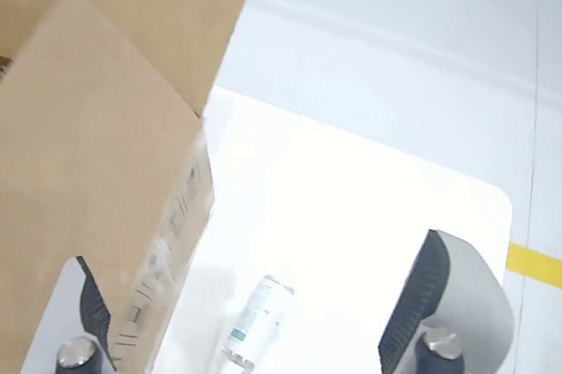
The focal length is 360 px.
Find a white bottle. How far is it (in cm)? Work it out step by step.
Location: (254, 331)
Endpoints: (230, 332), (265, 351)
Span in pixels = √((265 - 230)² + (351 - 332)²) = 40 px
Physical span ≈ 4.1 cm
Distance from the camera = focal length · physical span / span in pixels = 360 · 4.1 / 40 = 36.9 cm
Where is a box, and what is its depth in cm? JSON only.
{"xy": [6, 11], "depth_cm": 29.5}
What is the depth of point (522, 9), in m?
1.561
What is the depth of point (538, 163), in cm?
129.2
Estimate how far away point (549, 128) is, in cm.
135.2
